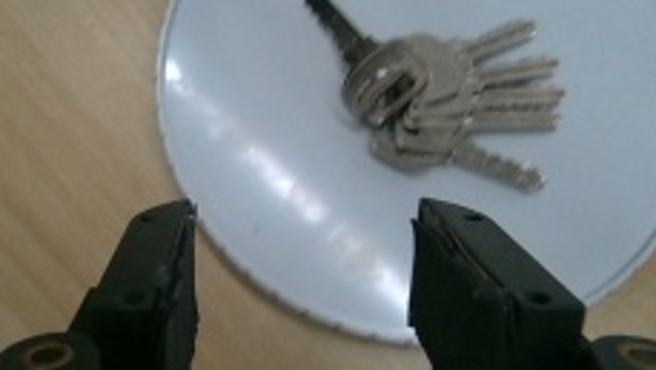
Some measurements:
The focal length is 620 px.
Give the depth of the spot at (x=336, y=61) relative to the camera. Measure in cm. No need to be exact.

Roughly 20 cm from the viewpoint.

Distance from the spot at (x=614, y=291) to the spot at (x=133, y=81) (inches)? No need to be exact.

Estimated: 7 in.

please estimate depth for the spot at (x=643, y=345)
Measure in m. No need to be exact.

About 0.07 m.

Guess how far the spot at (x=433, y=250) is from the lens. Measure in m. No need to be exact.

I'd estimate 0.09 m.

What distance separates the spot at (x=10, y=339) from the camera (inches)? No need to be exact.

Somewhere near 7 in.

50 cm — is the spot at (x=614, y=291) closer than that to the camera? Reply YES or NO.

YES

